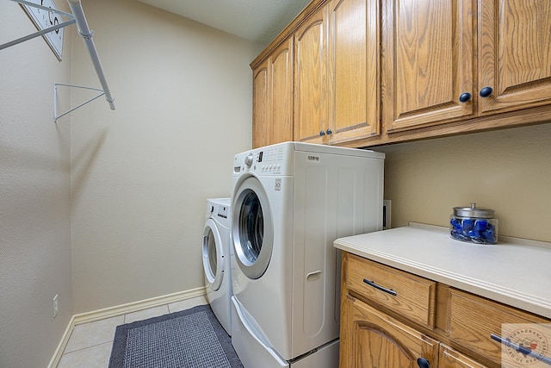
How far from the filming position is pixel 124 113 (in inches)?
72.3

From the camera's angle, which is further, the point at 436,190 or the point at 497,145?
the point at 436,190

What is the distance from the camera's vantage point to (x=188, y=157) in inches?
82.4

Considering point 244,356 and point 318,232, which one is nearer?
point 318,232

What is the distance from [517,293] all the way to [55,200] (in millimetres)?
2127

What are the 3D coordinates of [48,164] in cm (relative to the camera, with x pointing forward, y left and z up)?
(129, 133, 12)

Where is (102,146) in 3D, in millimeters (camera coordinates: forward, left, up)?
(1765, 1385, 304)

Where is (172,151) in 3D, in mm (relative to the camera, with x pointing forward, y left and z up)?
(2023, 947, 301)

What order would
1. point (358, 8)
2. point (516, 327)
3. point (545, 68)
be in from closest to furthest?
1. point (516, 327)
2. point (545, 68)
3. point (358, 8)

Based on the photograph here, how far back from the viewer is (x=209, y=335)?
1.57 metres

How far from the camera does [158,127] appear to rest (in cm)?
196

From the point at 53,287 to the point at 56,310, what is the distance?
157mm

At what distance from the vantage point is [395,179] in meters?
1.41

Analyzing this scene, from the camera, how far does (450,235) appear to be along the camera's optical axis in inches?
41.8

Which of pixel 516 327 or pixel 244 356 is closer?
pixel 516 327

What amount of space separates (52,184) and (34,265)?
0.49m

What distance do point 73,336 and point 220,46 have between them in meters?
2.69

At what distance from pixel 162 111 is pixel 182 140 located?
0.30 metres

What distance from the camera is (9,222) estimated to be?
2.98 feet

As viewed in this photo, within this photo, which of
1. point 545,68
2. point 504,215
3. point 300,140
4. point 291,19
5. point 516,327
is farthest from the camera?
point 291,19

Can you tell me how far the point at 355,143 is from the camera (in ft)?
4.05

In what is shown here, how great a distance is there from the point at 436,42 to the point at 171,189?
6.76 feet

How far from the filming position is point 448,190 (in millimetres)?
1164
